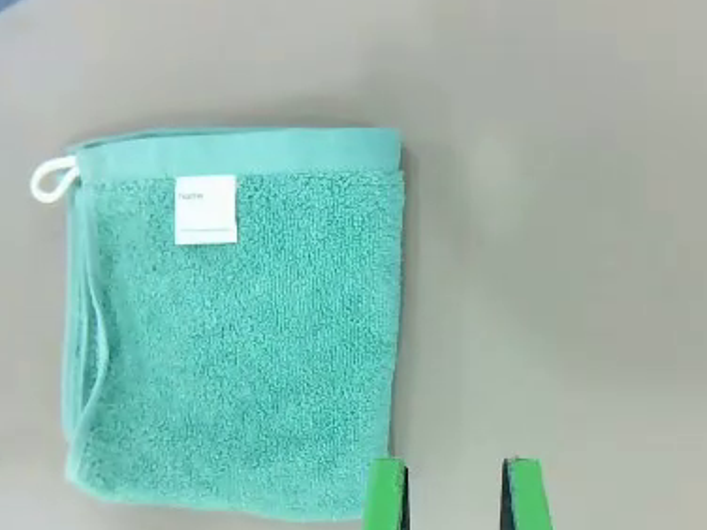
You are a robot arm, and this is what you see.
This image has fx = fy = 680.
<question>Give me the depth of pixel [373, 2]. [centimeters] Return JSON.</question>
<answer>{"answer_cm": 30.9}</answer>
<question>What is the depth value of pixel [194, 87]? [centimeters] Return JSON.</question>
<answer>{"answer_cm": 33.2}</answer>
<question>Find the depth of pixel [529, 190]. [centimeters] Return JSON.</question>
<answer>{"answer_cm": 30.5}</answer>
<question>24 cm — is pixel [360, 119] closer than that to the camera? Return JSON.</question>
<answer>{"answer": false}</answer>
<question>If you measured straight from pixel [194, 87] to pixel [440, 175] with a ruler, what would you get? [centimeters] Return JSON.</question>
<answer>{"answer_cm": 13.2}</answer>
